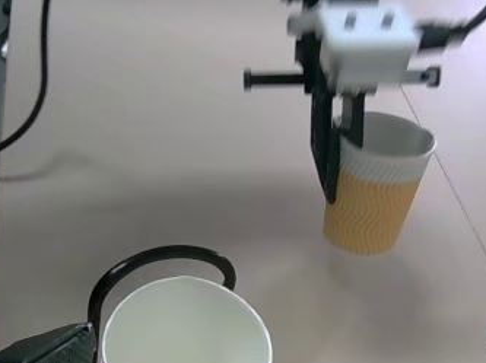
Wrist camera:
**Question:** For my lab report, what is the width of the cup at x=383, y=169? (Unit: meters) Answer in JSON.
**Answer:** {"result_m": 0.055}

